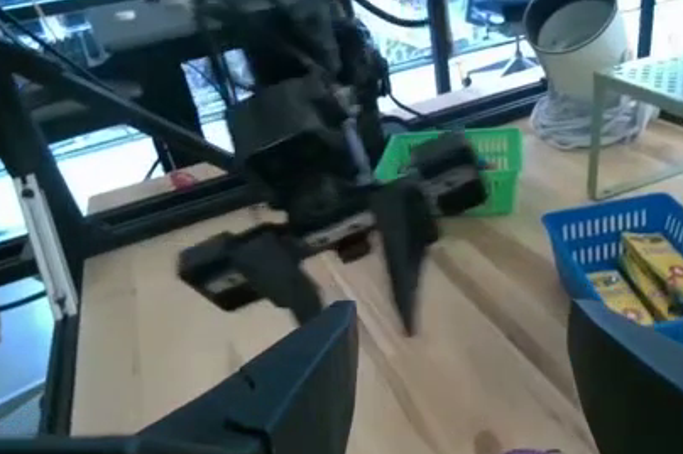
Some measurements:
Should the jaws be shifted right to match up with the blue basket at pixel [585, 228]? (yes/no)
yes

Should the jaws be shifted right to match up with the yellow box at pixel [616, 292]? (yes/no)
yes

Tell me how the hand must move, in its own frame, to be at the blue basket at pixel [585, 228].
5.1 inches to the right / 4.4 inches down / 13.5 inches forward

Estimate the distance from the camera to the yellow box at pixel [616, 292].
16.6 inches

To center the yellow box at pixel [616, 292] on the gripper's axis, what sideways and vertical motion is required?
5.4 inches to the right / 5.6 inches down

